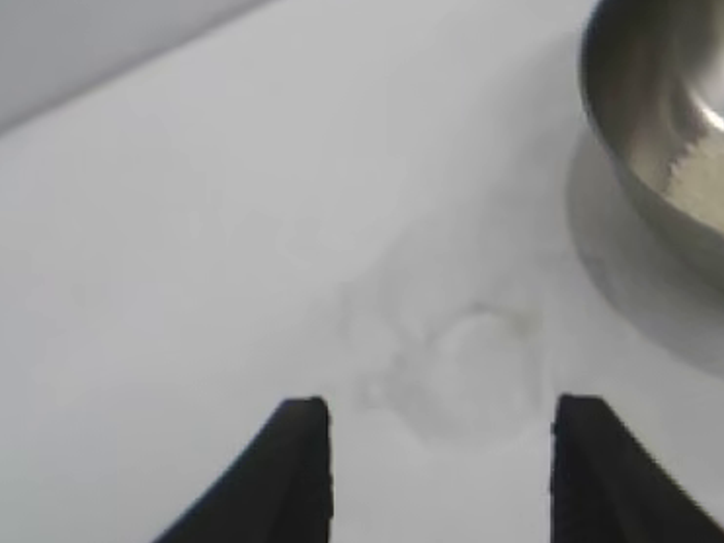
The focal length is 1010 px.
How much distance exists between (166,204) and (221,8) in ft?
0.534

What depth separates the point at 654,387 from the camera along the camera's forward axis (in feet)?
1.362

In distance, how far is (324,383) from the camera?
45.1cm

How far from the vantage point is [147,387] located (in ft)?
1.541

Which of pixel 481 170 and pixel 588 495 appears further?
pixel 481 170

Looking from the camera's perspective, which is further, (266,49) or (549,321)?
(266,49)

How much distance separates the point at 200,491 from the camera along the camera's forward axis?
43.3cm

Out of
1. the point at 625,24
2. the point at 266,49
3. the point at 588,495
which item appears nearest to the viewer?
the point at 588,495

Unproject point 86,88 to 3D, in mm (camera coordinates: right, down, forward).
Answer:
(-162, -108, 609)

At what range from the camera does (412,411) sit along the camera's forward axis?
1.423ft

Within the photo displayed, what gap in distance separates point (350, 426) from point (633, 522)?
1.152ft

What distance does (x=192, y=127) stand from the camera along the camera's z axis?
567mm

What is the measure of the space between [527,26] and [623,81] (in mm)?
136

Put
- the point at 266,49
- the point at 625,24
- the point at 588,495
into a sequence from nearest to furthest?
the point at 588,495 → the point at 625,24 → the point at 266,49

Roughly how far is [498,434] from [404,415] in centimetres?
4.2

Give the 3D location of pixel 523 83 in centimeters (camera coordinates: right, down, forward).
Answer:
(8.8, -10.2, 54.0)

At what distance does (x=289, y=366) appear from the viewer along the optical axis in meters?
0.461

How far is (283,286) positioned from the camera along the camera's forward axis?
0.489m

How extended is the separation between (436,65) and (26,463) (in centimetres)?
29.2

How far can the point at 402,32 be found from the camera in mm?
582

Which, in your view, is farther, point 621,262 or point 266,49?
point 266,49

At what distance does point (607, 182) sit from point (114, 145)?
271 mm

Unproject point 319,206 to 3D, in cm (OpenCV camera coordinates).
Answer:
(-2.2, -3.3, 51.5)
